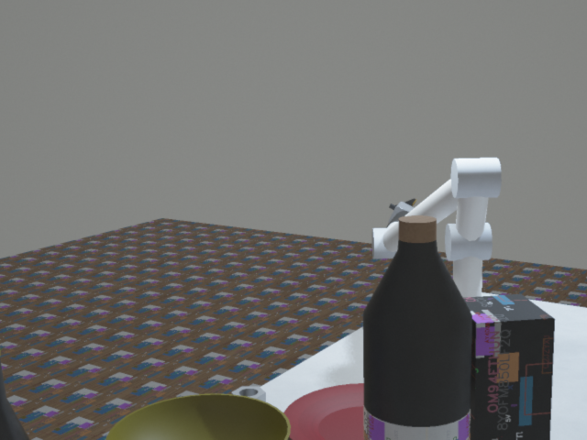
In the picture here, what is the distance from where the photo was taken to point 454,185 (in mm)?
1112

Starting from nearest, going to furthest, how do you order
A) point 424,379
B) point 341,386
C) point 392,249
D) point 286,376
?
point 424,379, point 341,386, point 286,376, point 392,249

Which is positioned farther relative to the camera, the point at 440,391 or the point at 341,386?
the point at 341,386

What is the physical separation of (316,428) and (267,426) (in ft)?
0.26

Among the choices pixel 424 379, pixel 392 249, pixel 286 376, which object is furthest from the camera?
pixel 392 249

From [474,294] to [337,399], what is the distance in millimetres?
297

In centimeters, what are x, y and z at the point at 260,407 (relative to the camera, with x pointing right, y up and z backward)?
(-3.7, -21.5, -90.1)

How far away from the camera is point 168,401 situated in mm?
914

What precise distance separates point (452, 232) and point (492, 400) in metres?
0.51

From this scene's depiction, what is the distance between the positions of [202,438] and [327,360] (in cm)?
30.2

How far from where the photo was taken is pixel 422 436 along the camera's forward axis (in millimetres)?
607

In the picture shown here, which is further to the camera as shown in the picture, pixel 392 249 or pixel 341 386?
pixel 392 249

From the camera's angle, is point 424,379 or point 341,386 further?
point 341,386

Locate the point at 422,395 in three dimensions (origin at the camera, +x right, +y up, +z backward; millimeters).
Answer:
(99, -135, -600)

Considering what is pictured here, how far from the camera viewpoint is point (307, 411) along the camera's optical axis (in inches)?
38.18

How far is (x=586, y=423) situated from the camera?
93.4 centimetres

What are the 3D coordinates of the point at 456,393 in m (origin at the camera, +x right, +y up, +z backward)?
(0.127, -0.136, -0.609)

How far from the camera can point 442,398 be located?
603mm

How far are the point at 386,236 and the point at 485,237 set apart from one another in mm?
280

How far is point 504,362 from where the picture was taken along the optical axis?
662 millimetres

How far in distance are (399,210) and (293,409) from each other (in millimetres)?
690

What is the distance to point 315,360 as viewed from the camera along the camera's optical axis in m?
1.16

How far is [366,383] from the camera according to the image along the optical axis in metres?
0.63
